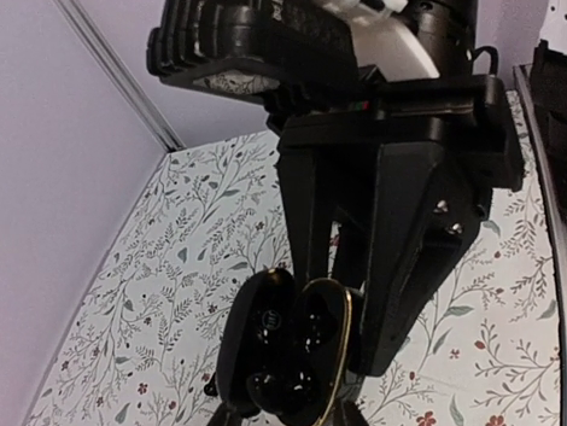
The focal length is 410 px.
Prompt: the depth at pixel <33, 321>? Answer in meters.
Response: 0.596

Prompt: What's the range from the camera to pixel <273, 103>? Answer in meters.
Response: 0.120

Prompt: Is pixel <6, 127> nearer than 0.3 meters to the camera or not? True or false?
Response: False.

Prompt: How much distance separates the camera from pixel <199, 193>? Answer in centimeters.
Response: 71.6

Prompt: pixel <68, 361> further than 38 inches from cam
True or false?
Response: False.

